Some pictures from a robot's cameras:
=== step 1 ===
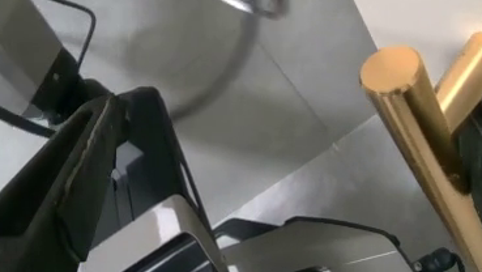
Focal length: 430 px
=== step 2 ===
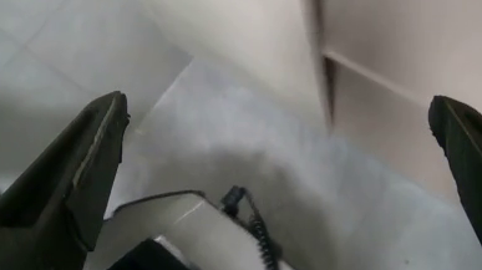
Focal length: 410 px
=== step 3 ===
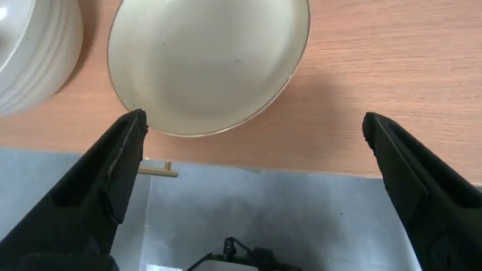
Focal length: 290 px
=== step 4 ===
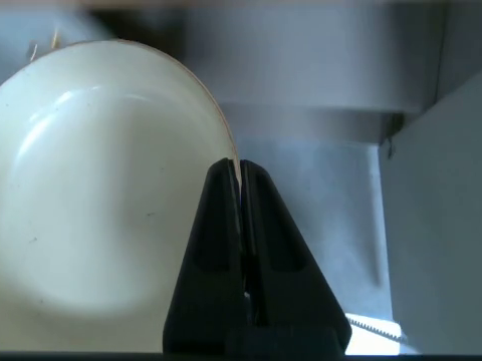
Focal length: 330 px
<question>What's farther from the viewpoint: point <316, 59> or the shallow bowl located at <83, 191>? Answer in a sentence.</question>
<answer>The more distant is point <316, 59>.</answer>
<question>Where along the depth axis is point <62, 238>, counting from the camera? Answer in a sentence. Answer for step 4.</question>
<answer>Its depth is about 0.152 m.</answer>
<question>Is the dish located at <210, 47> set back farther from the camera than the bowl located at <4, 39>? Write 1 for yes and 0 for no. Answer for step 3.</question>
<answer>0</answer>
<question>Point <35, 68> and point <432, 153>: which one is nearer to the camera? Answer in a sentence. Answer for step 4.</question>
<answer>Point <35, 68> is closer to the camera.</answer>
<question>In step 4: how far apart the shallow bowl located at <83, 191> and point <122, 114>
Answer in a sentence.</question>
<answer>I'd say 0.042 m.</answer>
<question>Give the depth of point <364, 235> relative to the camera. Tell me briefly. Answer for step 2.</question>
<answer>Somewhere near 0.778 m.</answer>
